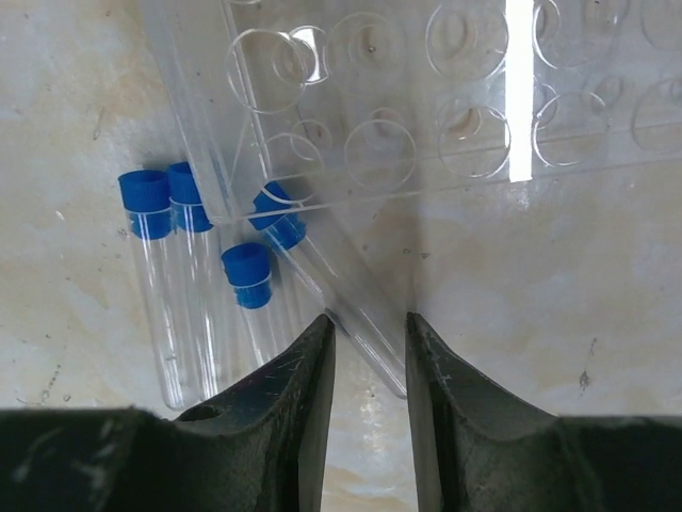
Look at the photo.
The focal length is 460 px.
- which one closer to camera, the spot at column 181, row 158 or the spot at column 505, row 35?
- the spot at column 505, row 35
- What's the camera depth reading for the spot at column 229, row 118?
- 12.5 centimetres
- Which of these is closer to the viewer: the spot at column 509, row 342 or the spot at column 317, row 78?
- the spot at column 317, row 78
- Determine the distance from the spot at column 181, row 158 to the spot at column 408, row 209.
- 6.5 centimetres
- dist the spot at column 509, row 342 to the spot at column 505, row 35?
- 9.3 centimetres
- What is the depth value of the spot at column 408, row 209?
- 13.1 centimetres
